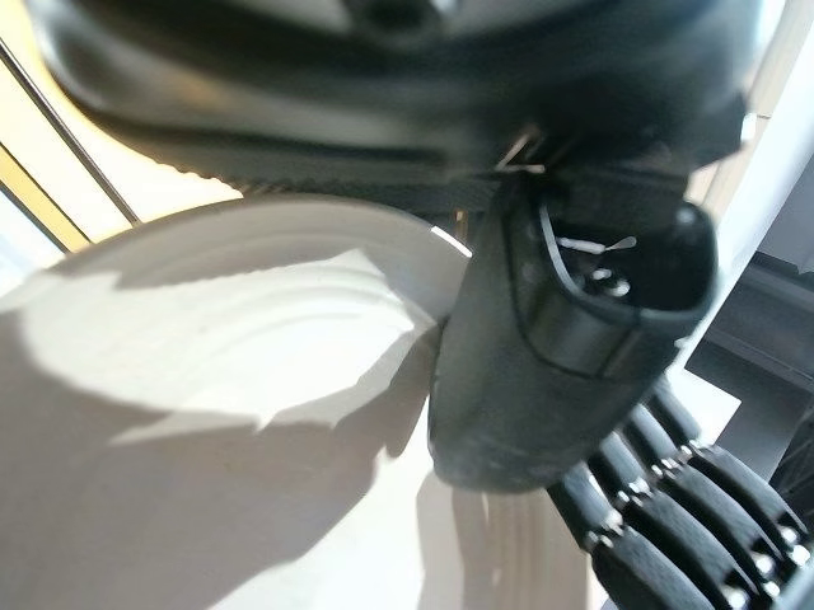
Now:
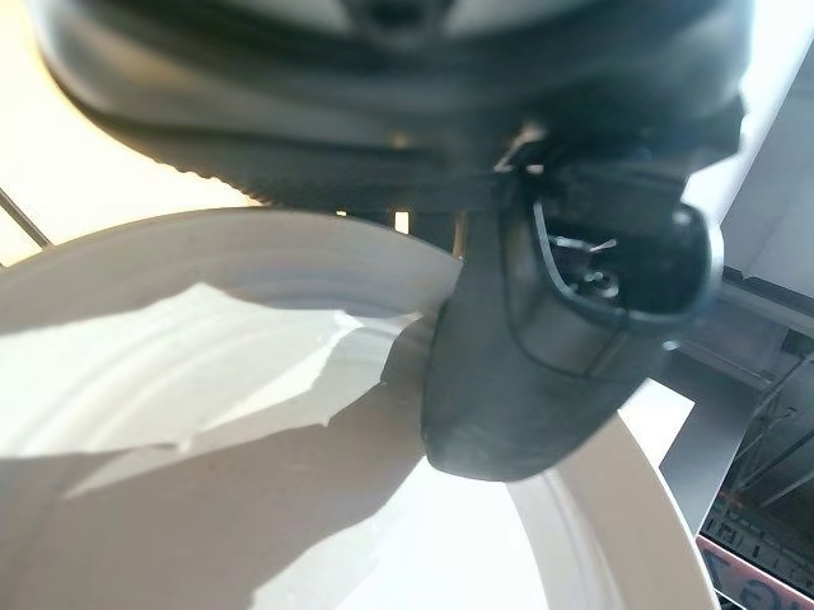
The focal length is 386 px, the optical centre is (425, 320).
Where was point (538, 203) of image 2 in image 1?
on the gripper
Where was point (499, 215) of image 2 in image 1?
on the gripper
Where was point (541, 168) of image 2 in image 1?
on the gripper
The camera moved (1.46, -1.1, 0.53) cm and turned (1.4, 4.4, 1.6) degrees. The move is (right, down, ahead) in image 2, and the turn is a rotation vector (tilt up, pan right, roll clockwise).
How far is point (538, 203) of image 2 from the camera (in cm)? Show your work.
Match in image 1: it moves with the camera, so can't triangulate
Depth by eye: about 6.3 cm
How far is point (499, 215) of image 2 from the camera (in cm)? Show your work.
Match in image 1: it moves with the camera, so can't triangulate
Depth by eye: about 6.6 cm
